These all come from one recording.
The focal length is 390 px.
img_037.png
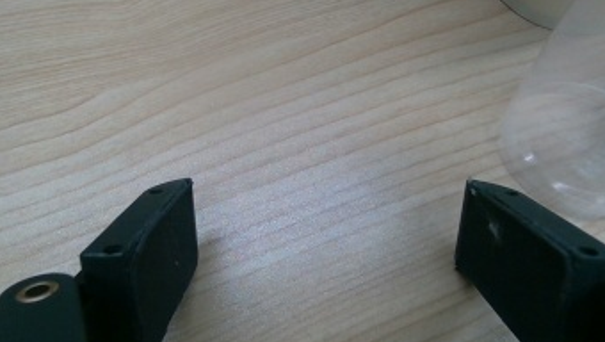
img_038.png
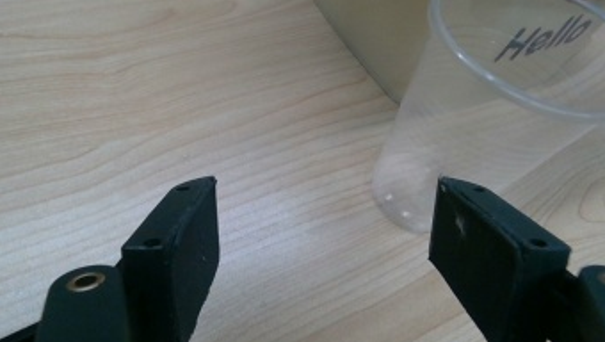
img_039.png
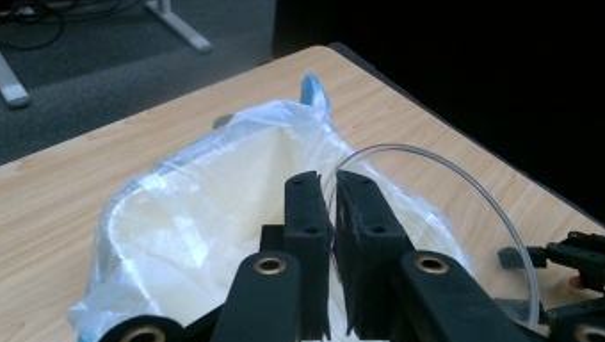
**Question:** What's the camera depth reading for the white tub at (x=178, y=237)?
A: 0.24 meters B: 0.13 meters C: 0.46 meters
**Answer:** A

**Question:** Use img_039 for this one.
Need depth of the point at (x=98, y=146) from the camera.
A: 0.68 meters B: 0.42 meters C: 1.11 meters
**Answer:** B

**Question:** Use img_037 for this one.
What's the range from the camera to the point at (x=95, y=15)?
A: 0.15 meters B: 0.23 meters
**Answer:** A

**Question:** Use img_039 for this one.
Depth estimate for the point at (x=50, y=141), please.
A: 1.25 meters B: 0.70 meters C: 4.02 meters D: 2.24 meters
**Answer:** A

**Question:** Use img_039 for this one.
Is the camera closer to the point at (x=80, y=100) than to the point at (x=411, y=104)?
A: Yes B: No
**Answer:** B

